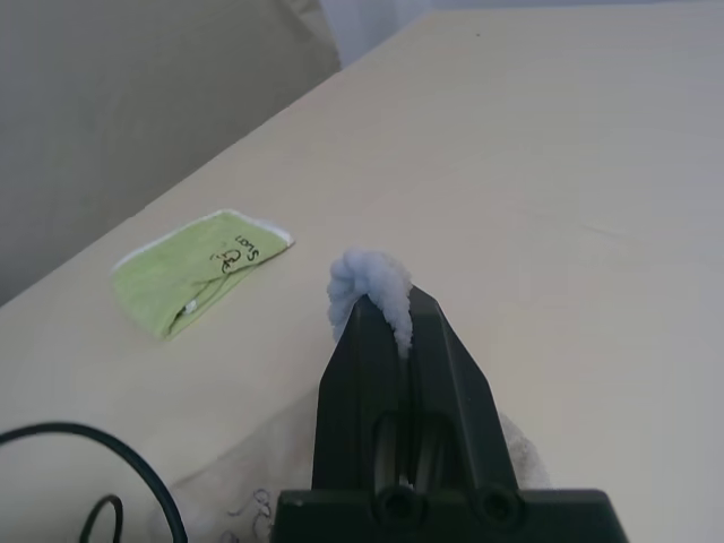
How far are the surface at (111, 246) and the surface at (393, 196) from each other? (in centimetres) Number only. 41.3
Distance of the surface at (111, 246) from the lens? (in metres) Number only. 0.633
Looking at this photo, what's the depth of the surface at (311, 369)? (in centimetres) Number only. 38.3
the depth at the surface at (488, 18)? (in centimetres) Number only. 83.2
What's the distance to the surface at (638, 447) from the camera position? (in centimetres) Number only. 26.7
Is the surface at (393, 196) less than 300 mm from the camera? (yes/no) no
